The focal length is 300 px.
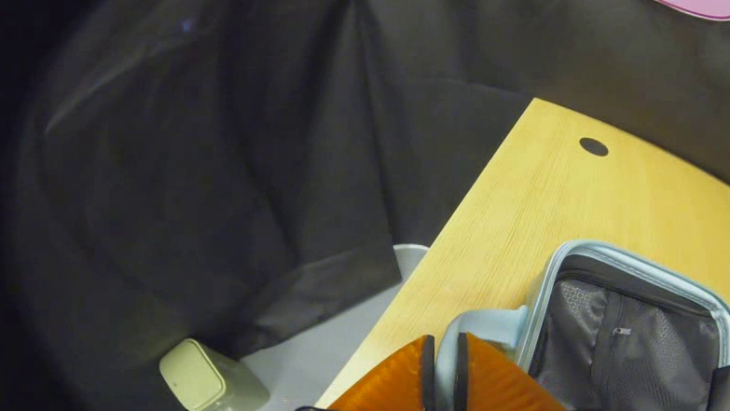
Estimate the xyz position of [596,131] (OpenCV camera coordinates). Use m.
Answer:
(0.365, -0.146, 0.365)

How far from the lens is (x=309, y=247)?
78.7cm

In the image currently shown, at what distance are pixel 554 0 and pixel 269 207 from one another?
0.740 meters

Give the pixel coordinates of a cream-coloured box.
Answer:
(196, 376)

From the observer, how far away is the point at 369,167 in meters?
0.750

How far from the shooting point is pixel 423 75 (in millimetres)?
568

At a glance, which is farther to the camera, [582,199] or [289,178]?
[289,178]

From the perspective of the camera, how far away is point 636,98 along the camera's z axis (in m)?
0.324

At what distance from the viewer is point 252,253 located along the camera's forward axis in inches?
27.28

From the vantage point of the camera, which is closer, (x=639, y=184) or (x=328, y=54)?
(x=639, y=184)

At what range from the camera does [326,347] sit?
0.778 meters

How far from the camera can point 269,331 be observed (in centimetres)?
77.4

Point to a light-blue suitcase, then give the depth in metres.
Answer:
(648, 277), 0.133 metres

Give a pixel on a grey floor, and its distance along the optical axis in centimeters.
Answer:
(294,371), 72.9 centimeters

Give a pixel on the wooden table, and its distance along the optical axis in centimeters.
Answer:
[544, 202], 27.2 centimeters

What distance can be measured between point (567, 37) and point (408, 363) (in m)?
0.555

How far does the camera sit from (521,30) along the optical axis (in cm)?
38.4

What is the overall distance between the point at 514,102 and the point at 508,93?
0.073ft

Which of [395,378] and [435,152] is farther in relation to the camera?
[435,152]

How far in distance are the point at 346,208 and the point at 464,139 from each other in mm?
358

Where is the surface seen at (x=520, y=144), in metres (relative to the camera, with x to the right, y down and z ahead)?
(0.202, -0.095, 0.349)
